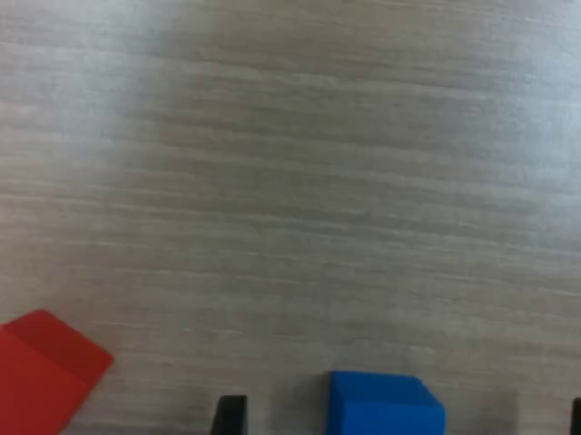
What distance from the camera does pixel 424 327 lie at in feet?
0.538

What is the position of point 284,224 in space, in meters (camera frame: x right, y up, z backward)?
(-0.001, -0.001, -0.161)

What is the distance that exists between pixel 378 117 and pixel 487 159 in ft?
0.113

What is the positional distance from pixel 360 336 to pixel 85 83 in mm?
107

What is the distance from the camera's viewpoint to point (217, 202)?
0.160 metres

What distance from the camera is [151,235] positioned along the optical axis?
0.159 metres

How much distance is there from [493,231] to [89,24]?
130 millimetres

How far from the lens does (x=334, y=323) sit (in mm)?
163

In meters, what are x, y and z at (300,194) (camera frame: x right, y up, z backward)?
(0.003, 0.007, -0.161)

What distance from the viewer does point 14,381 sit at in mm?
133

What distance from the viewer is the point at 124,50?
0.516ft

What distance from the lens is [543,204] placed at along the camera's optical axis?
0.538 feet

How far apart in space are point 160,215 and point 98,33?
5.3 cm

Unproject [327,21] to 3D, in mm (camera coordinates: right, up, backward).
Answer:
(11, 57, -160)

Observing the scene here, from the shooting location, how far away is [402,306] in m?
0.163

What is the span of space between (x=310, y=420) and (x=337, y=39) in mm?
111

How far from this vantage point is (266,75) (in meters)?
0.159

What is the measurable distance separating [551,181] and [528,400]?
0.065 m
